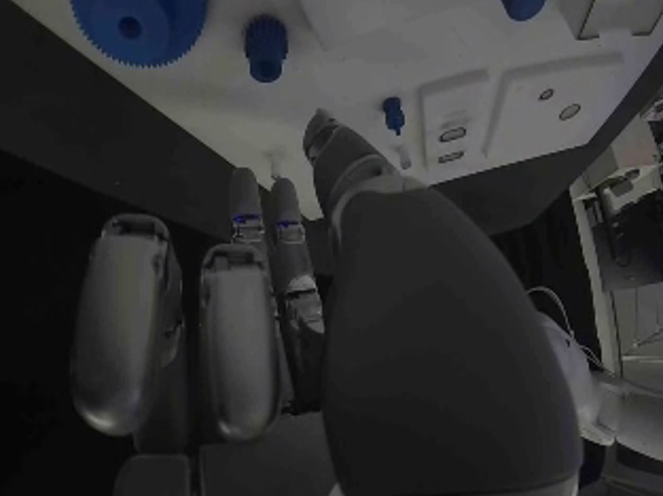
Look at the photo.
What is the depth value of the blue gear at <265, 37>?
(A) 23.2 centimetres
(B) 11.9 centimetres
B
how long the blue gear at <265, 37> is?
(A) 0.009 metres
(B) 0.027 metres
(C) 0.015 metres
B
